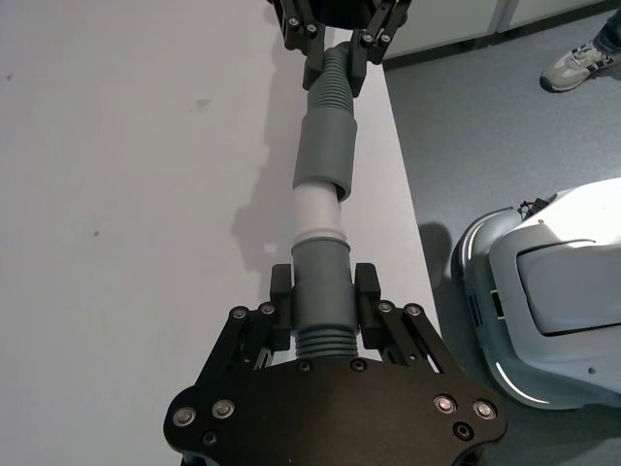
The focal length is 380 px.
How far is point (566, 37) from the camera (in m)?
1.119
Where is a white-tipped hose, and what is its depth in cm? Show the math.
Position in the image: (315, 201)
Edges: (295, 213), (340, 210)
Size in the image = √((340 - 295)² + (213 - 210)²) = 45 px
True size ≈ 2.2 cm
Distance from the camera = focal length · true size / size in the image = 380 · 2.2 / 45 = 18.6 cm
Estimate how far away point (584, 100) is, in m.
1.048
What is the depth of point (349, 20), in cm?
25.0
